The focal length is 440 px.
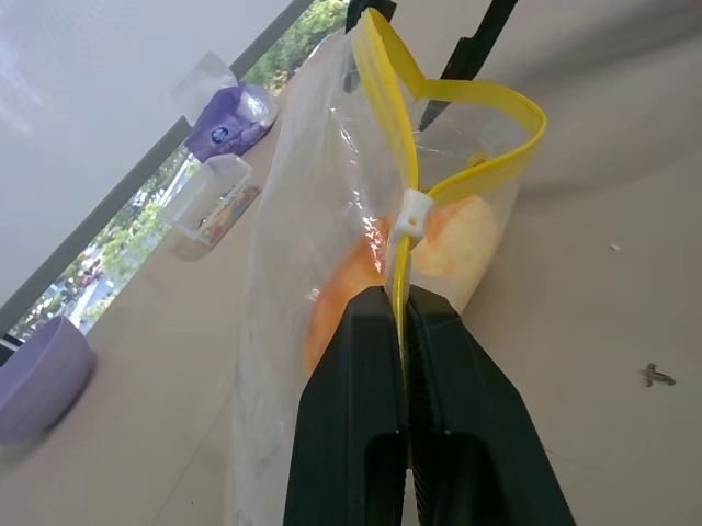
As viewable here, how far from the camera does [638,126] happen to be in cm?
18.0

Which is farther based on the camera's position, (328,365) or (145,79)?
(145,79)

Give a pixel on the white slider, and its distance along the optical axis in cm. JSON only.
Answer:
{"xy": [411, 212], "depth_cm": 8.3}

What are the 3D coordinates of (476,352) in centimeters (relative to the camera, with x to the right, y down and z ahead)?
(2.0, 1.4, 7.0)

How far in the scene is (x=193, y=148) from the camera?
496 mm

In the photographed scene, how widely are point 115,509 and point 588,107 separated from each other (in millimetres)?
327

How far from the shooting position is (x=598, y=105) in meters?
0.201

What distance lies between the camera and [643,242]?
0.486 ft

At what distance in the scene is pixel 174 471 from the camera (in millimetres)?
231

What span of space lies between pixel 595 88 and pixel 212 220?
0.390 meters

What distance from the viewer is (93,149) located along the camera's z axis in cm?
69.1

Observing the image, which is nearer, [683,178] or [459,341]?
[459,341]

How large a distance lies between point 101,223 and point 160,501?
0.599 m

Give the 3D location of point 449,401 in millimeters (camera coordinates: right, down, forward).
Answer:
(14, 20, 63)

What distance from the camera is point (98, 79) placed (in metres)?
0.688

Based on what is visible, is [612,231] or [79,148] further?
[79,148]

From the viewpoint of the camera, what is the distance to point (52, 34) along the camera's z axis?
25.65 inches

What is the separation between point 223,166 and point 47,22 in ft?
1.450
